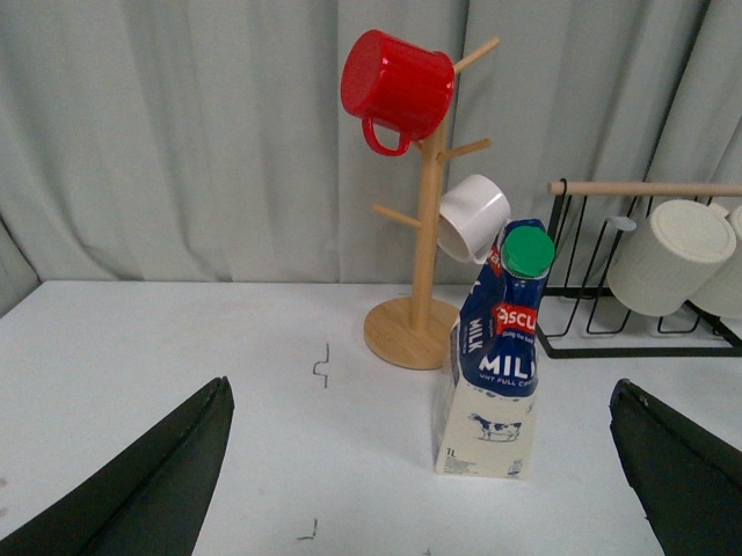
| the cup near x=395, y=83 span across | 89 millimeters |
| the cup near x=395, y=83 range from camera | 342 millimeters |
